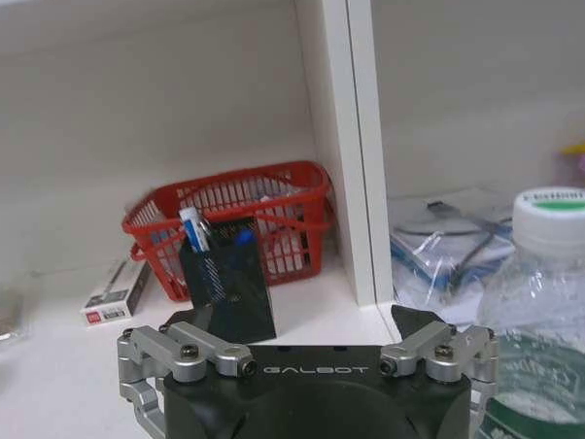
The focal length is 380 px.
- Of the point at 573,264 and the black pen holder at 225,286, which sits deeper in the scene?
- the black pen holder at 225,286
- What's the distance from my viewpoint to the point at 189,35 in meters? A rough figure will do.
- approximately 0.52 meters
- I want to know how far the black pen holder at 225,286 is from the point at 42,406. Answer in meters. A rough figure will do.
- approximately 0.21 meters
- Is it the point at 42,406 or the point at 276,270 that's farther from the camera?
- the point at 276,270
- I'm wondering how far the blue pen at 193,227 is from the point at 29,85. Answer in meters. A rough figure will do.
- approximately 0.36 meters
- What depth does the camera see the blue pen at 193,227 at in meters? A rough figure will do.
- approximately 0.38 meters
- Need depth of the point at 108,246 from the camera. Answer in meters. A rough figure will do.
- approximately 0.62 meters
